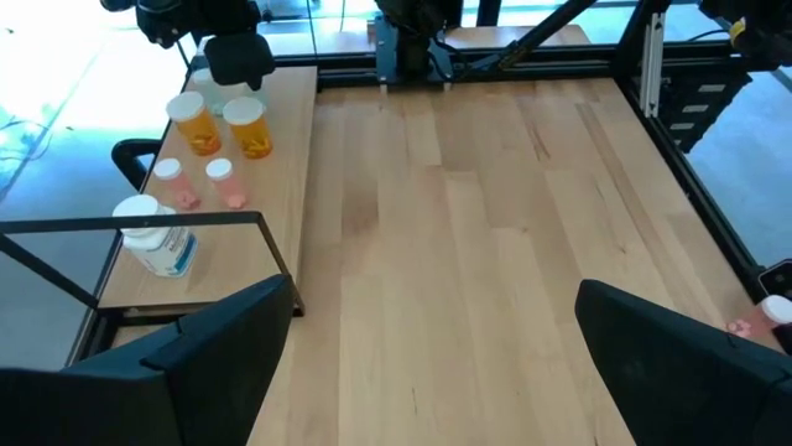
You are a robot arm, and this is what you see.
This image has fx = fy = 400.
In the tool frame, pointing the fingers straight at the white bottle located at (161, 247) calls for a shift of 0.237 meters to the left and 0.091 meters down.
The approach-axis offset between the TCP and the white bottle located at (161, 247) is 0.251 meters.
